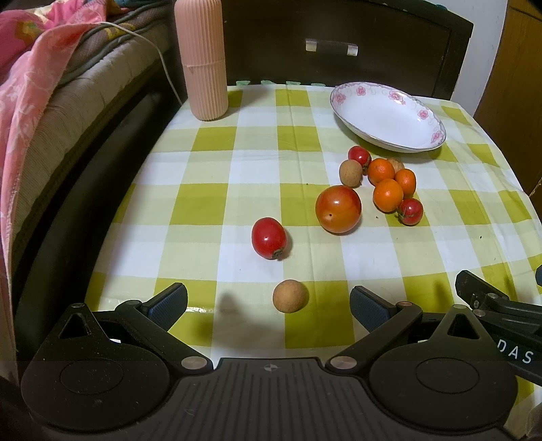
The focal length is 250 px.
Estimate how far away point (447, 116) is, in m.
0.367
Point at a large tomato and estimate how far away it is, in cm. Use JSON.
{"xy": [337, 207], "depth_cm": 21.6}
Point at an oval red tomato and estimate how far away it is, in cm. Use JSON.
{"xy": [270, 241], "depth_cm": 20.7}
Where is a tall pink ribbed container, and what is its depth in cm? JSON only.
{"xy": [198, 19], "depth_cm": 21.1}
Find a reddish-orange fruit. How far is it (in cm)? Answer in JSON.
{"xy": [386, 195], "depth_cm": 24.1}
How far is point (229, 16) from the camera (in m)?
0.316
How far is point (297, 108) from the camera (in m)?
0.368
